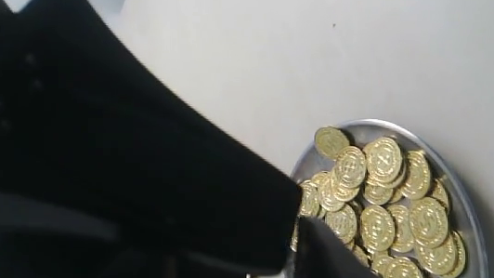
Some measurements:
What gripper opening do I need for the coin at (429,226)?
a. 1 inch
b. 2 inches
a
